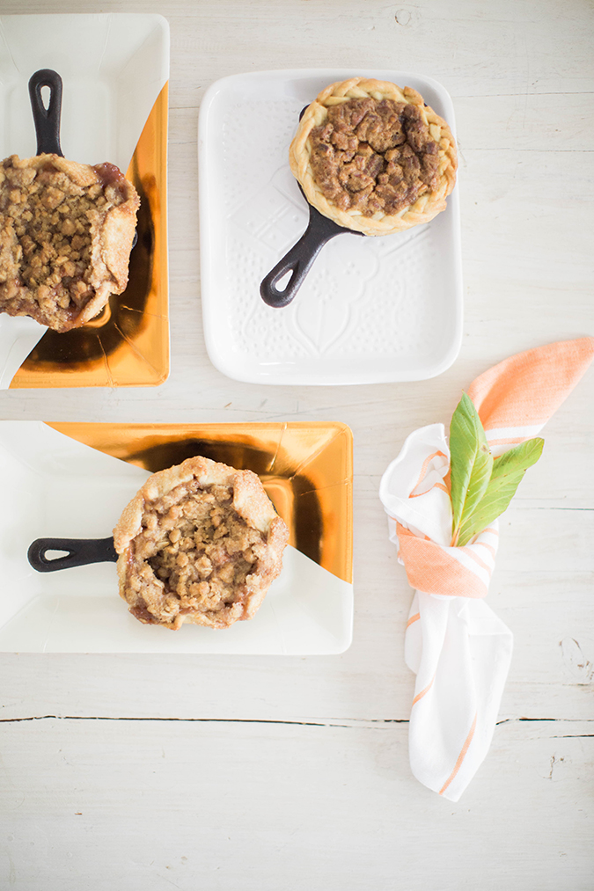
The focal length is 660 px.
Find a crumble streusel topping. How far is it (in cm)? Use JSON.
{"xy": [374, 156], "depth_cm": 40.7}
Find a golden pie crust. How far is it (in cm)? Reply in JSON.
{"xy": [199, 546], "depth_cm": 39.6}
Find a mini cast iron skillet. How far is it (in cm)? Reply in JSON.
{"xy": [301, 255], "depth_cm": 41.9}
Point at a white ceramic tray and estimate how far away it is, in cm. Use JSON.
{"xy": [345, 278], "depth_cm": 44.0}
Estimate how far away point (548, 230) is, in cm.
45.0
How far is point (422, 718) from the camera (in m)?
0.432
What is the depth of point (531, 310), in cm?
45.0
